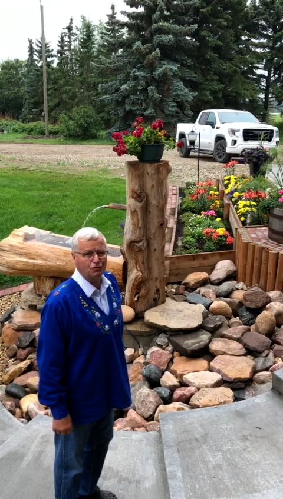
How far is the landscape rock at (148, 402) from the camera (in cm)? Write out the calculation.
Edges: (154, 391), (138, 414)
Physical size ≈ 22.1 cm
Size in pixels = √((154 - 138)² + (414 - 391)²) = 28 px
Focal length ≈ 440 px
Depth = focal length · physical size / size in pixels = 440 · 22.1 / 28 = 347.3 cm
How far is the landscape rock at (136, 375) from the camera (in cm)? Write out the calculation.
Edges: (136, 363), (136, 383)
Physical size ≈ 18.1 cm
Size in pixels = 383 - 363 = 20 px
Depth = focal length · physical size / size in pixels = 440 · 18.1 / 20 = 398.2 cm
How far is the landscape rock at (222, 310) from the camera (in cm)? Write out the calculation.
Edges: (209, 308), (232, 313)
Physical size ≈ 24.9 cm
Size in pixels = √((232 - 209)² + (313 - 308)²) = 24 px
Depth = focal length · physical size / size in pixels = 440 · 24.9 / 24 = 456.5 cm
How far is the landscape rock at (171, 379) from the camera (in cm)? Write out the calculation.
Edges: (161, 376), (179, 387)
Physical size ≈ 17.3 cm
Size in pixels = √((179 - 161)² + (387 - 376)²) = 21 px
Depth = focal length · physical size / size in pixels = 440 · 17.3 / 21 = 362.5 cm
